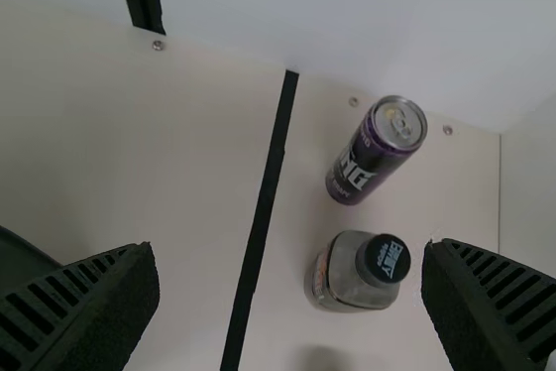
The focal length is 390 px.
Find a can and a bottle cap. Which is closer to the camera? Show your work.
Can: pixel (390, 133), depth ≈ 34.4 cm
Bottle cap: pixel (387, 257), depth ≈ 29.4 cm
Compare the depths: 29.4 < 34.4
Closer: bottle cap
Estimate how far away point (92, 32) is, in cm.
46.3
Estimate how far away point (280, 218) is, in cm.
45.4
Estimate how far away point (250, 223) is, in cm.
44.4
